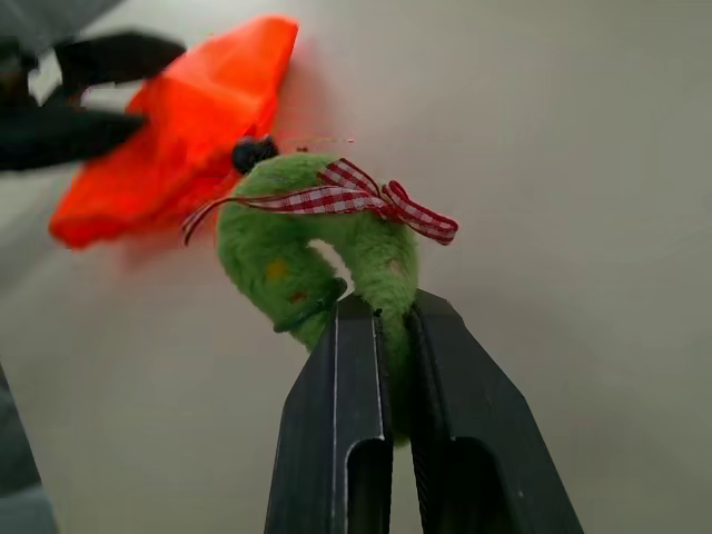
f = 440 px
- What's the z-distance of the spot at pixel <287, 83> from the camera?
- Approx. 0.306 meters
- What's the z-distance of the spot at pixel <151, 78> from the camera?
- Approx. 0.274 meters
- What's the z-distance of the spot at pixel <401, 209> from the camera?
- Approx. 0.090 meters
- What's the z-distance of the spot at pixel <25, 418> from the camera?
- Approx. 0.212 meters
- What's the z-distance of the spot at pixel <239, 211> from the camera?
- Approx. 0.101 meters
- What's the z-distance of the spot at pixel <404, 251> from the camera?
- Approx. 0.091 meters
